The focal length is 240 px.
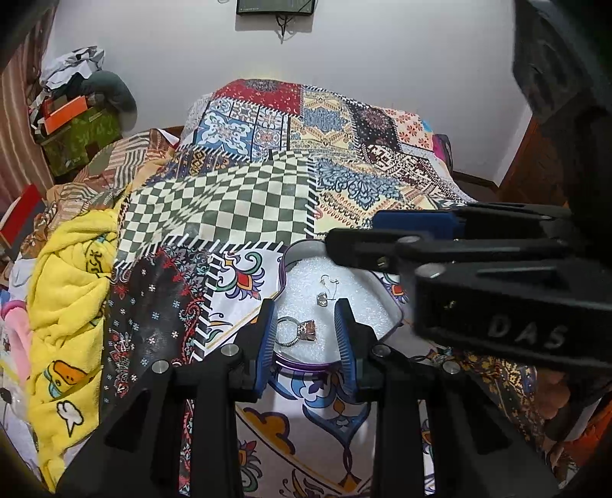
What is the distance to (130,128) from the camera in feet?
3.679

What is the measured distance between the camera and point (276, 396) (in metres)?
0.132

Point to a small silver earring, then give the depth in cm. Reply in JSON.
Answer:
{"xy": [323, 296], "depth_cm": 17.1}

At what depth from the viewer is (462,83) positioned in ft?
3.422

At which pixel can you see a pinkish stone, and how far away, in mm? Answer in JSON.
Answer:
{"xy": [308, 331], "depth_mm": 150}

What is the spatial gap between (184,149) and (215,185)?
245 millimetres

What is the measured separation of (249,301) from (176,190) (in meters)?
0.191

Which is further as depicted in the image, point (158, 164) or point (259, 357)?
point (158, 164)

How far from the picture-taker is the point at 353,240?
0.105 meters

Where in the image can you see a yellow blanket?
[73,287]

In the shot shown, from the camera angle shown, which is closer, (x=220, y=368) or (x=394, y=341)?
(x=220, y=368)

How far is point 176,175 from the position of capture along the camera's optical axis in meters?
0.369

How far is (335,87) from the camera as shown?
45.45 inches

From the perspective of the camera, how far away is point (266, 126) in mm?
512

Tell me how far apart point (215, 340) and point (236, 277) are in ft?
0.180

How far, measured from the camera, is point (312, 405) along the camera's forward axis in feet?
0.428

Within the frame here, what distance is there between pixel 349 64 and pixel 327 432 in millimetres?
1508

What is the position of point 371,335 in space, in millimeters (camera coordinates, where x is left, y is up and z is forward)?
(-27, -36, 89)

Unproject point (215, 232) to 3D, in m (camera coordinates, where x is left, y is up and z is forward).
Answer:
(0.086, 0.014, 0.207)

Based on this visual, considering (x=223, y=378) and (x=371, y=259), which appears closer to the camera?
(x=223, y=378)

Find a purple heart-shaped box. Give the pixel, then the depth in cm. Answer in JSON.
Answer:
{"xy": [291, 253], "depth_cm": 18.0}
